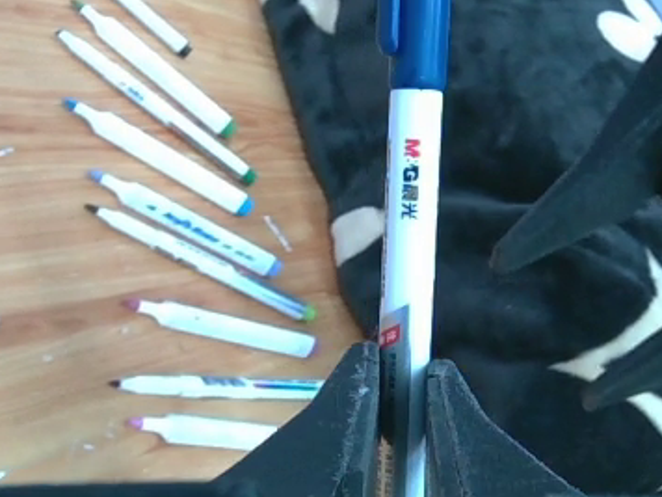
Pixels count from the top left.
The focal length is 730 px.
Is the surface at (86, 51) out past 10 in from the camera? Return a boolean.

True

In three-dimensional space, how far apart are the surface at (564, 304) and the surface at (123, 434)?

About 215 mm.

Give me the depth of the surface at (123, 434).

About 309 mm.

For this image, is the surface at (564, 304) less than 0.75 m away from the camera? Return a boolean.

True

